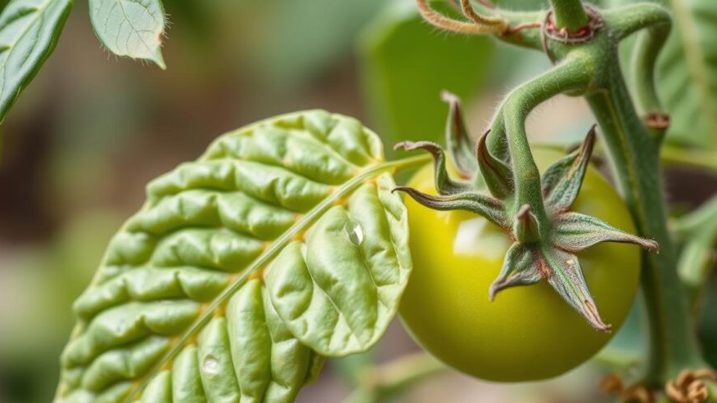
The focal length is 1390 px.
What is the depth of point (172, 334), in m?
0.36
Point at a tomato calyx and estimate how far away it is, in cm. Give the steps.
Pixel: (522, 219)
Endpoints: (404, 141), (608, 325)
Apparent size = √((608 − 404)² + (325 − 141)²) = 275 px
Actual size ≈ 6.4 cm
Distance = focal length × actual size ÷ apparent size = 1390 × 6.4 ÷ 275 = 32.3 cm
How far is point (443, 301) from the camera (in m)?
0.34
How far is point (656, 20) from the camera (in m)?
0.34
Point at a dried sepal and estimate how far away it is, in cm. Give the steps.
Pixel: (462, 203)
Endpoints: (394, 190), (505, 212)
Apparent size = √((505 − 394)² + (212 − 190)²) = 113 px
Actual size ≈ 2.7 cm
Distance = focal length × actual size ÷ apparent size = 1390 × 2.7 ÷ 113 = 33.2 cm
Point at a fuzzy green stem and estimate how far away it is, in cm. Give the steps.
Pixel: (516, 130)
Endpoints: (508, 215), (564, 61)
Apparent size = √((564 − 508)² + (215 − 61)²) = 164 px
Actual size ≈ 3.8 cm
Distance = focal length × actual size ÷ apparent size = 1390 × 3.8 ÷ 164 = 32.2 cm
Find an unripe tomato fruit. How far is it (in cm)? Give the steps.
Pixel: (518, 310)
Endpoints: (403, 297), (638, 283)
Apparent size = √((638 − 403)² + (297 − 283)²) = 235 px
Actual size ≈ 5.7 cm
Distance = focal length × actual size ÷ apparent size = 1390 × 5.7 ÷ 235 = 33.7 cm
